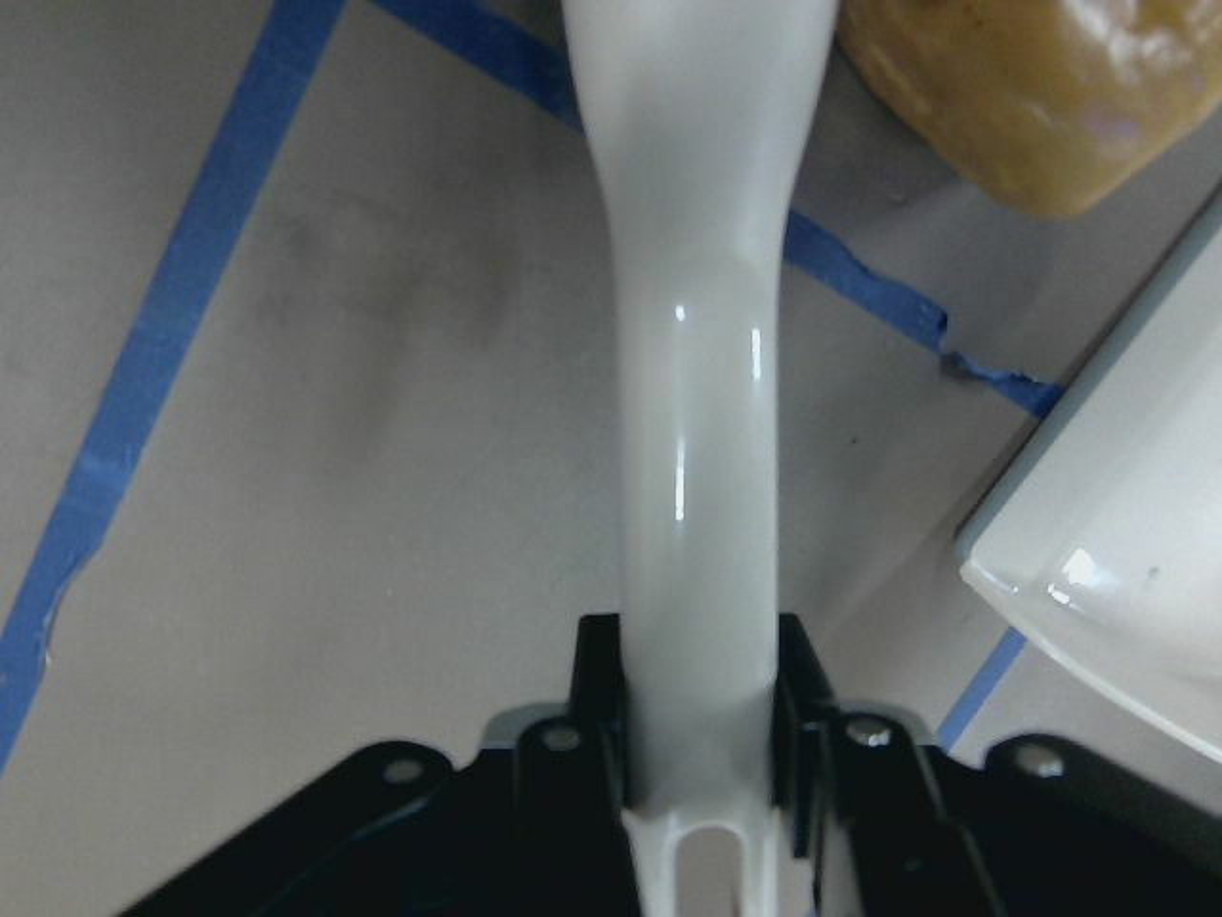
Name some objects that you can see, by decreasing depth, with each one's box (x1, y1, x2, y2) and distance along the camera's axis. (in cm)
blue tape: [938, 629, 1027, 751]; 26.4 cm
blue tape: [374, 0, 1062, 418]; 16.0 cm
blue tape: [0, 0, 344, 770]; 15.2 cm
brown potato: [838, 0, 1222, 216]; 14.4 cm

